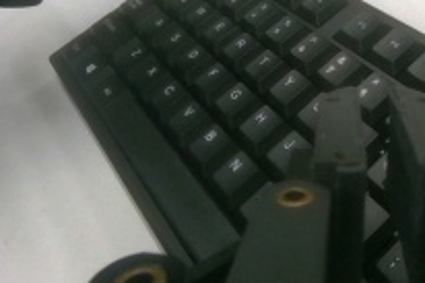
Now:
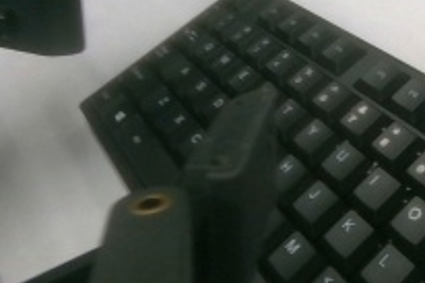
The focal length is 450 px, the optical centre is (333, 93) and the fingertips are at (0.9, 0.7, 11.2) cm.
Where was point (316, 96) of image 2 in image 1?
[295, 46]
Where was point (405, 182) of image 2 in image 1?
[383, 133]
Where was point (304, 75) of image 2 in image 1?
[282, 26]
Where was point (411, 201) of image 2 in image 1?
[385, 153]
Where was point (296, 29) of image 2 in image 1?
out of view
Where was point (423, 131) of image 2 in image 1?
[403, 81]
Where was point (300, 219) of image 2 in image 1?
[273, 169]
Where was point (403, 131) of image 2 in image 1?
[382, 81]
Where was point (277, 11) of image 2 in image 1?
out of view
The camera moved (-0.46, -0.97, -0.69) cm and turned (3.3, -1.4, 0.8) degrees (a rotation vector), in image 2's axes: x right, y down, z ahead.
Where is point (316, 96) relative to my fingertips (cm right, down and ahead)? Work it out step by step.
In image 1: (295, 46)
Lens distortion: small
Without the rotation = (295, 46) rotated by (-3.3, 1.4, -0.8) degrees = (306, 73)
Shift in y = 73 - 96 = -23 px
Pixels from centre = 73 - 93 = -20 px
Depth = (focal length · move down - pixels from centre · move ahead) / shift = (450 · (-0.97) - (-20) · (-0.69)) / (-23) = (-436.5 - 13.8) / (-23) = -450.3 / (-23) = 19.6 cm
Right of the camera = (x - centre x) · depth / focal length = (316 - 333) · 19.6 / 450 = -0.7 cm
Down from the camera = (y - centre y) · depth / focal length = (96 - 93) · 19.6 / 450 = 0.1 cm
From the fingertips = (right, down, depth) - fingertips = (-0.7, 0.1, 19.6) - (0.9, 0.7, 11.2) = (-1.6, -0.6, 8.4) cm
Is that point where the fingertips would close? no
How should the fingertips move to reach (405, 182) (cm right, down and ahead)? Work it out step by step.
In image 1: (383, 133)
Lens distortion: small
Without the rotation = (383, 133) rotated by (-3.3, 1.4, -0.8) degrees = (395, 159)
Shift in y = 159 - 182 = -23 px
Pixels from centre = 159 - 93 = 66 px
Depth = (focal length · move down - pixels from centre · move ahead) / shift = (450 · (-0.97) - 66 · (-0.69)) / (-23) = (-436.5 - (-45.54)) / (-23) = -390.96 / (-23) = 17.0 cm
Right of the camera = (x - centre x) · depth / focal length = (405 - 333) · 17.0 / 450 = 2.7 cm
Down from the camera = (y - centre y) · depth / focal length = (182 - 93) · 17.0 / 450 = 3.4 cm
From the fingertips = (right, down, depth) - fingertips = (2.7, 3.4, 17.0) - (0.9, 0.7, 11.2) = (1.8, 2.7, 5.8) cm
Is that point where the fingertips would close? no
